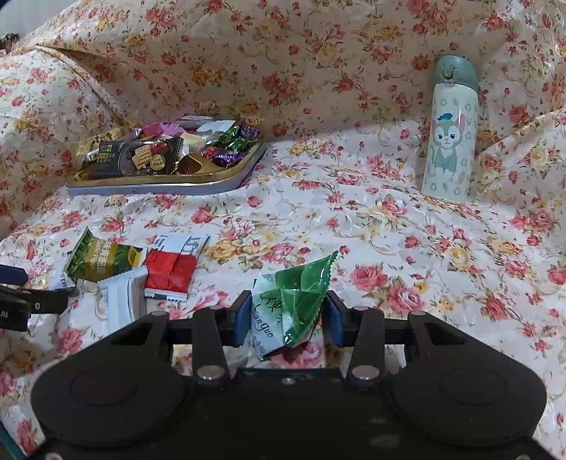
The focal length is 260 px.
| shallower of the spot at pixel column 276, row 331 and the spot at pixel column 233, row 139 | The spot at pixel column 276, row 331. |
| farther from lens, the spot at pixel column 457, row 285 or the spot at pixel column 225, row 115 | The spot at pixel column 225, row 115. |
| the spot at pixel column 116, row 337 range from camera | 2.5 in. |
| straight-line distance the spot at pixel column 148, row 216 to the spot at pixel column 116, row 337 | 8.8 in. |
| camera-to-spot at pixel column 148, row 216 distance | 10.1 in. |
